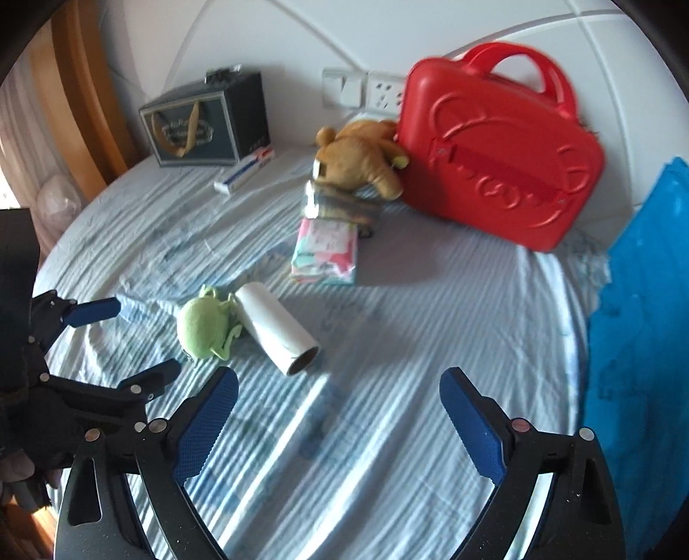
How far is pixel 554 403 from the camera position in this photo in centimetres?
21.9

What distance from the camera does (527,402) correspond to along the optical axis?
231 millimetres
